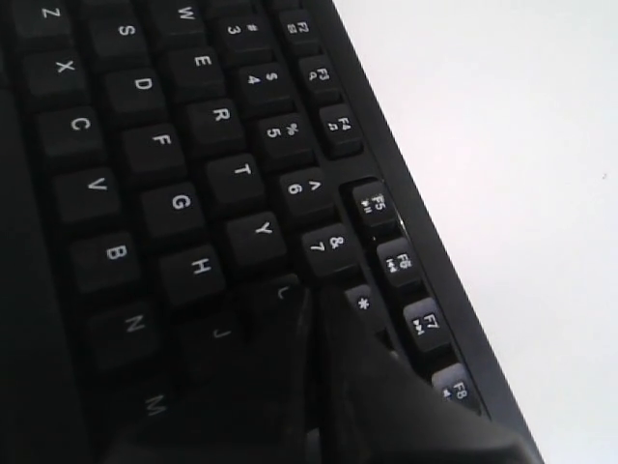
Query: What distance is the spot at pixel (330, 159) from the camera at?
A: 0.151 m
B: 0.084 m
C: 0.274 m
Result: A
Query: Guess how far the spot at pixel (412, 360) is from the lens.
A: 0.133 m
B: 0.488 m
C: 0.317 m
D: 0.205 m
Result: A
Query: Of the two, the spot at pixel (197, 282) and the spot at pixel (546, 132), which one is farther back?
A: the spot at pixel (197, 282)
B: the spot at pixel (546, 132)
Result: B
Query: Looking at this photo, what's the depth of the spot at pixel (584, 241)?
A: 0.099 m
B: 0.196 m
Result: B
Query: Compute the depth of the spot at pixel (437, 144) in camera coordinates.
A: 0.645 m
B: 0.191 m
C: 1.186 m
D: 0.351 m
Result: B
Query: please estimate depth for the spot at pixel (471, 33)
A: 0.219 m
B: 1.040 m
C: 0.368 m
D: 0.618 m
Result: A
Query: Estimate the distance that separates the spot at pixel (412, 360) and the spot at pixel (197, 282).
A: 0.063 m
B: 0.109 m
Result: A
